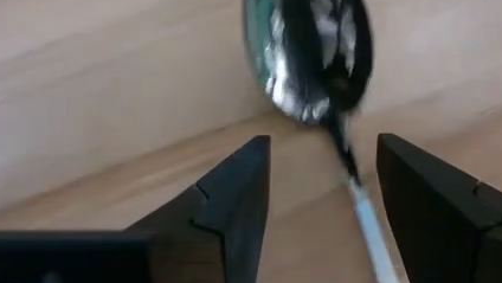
From the current fingertip position, the silver spoon at <309, 30> is reached by moving 0.6 centimetres to the left, 3.6 centimetres up and 0.2 centimetres back.
